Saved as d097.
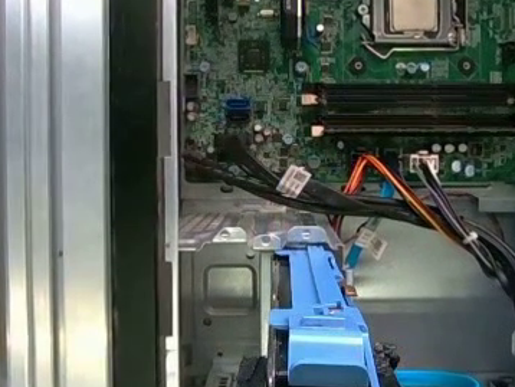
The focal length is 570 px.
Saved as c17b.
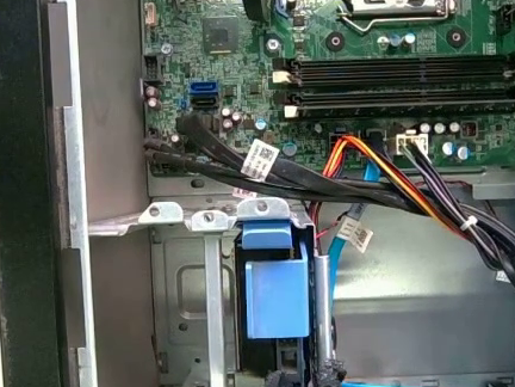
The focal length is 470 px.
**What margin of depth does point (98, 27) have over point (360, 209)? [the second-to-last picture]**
2.8 inches.

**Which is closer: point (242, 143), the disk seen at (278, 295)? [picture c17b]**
The disk seen at (278, 295).

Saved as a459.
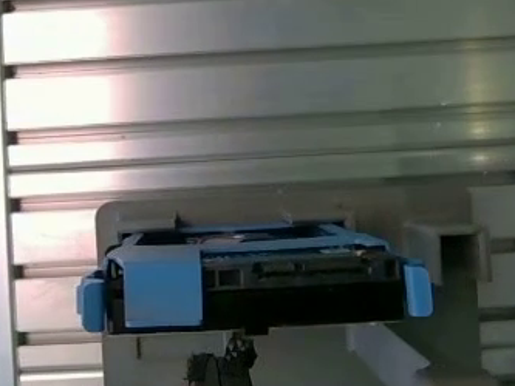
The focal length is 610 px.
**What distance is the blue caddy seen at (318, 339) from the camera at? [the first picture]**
5.2 inches.

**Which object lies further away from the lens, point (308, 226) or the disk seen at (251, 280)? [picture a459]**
Point (308, 226).

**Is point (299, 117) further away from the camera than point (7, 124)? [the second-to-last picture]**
Yes.

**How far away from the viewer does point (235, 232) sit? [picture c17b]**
6.6 inches.

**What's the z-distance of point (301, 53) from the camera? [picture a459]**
14.3 inches.

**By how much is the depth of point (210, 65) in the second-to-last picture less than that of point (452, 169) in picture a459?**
3.1 inches.

